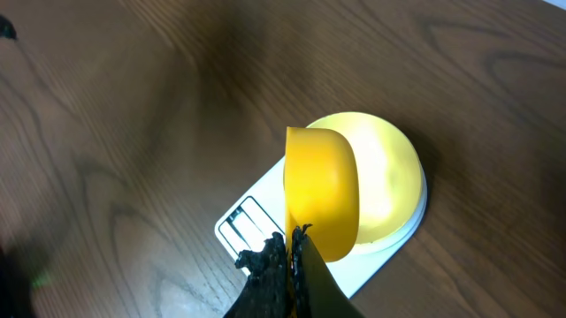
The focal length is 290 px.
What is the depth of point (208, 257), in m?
0.34
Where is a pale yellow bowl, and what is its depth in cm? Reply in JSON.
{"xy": [390, 177], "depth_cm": 27.3}
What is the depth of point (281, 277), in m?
0.07
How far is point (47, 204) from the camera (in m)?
0.41
